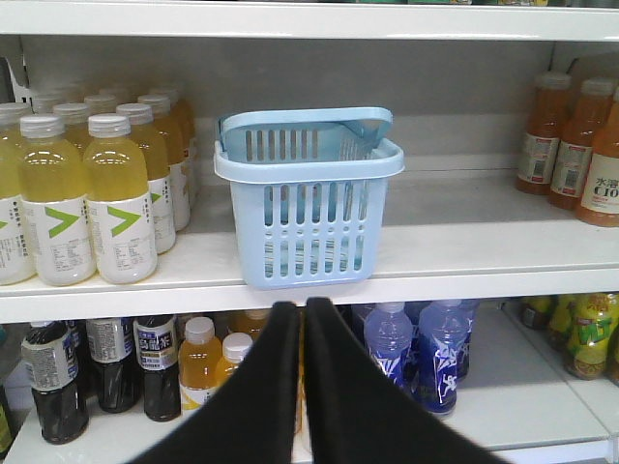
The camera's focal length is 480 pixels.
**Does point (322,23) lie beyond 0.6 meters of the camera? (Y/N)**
N.

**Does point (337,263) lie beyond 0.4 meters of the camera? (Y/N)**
Y.

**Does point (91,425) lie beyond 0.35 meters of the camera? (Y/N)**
Y.

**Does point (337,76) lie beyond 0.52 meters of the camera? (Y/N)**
Y.

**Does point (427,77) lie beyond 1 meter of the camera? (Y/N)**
N.

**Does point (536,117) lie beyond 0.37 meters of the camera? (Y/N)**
Y.

